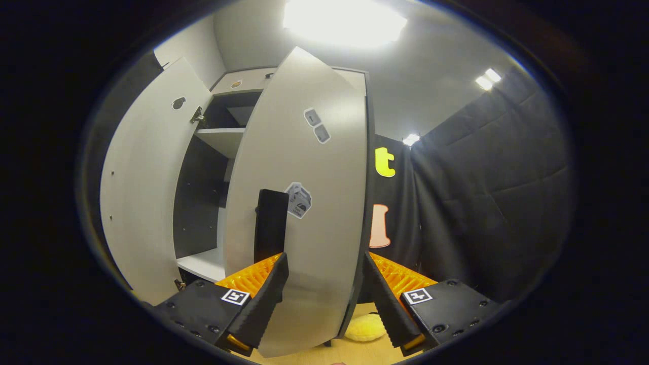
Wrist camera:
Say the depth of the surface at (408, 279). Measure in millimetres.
85 millimetres

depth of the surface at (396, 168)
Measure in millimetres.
1160 millimetres

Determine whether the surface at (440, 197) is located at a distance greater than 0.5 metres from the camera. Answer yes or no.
yes

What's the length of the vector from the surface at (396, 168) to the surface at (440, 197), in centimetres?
43.4 centimetres

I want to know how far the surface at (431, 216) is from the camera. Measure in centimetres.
87.9 centimetres

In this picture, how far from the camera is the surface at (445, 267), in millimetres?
635 millimetres

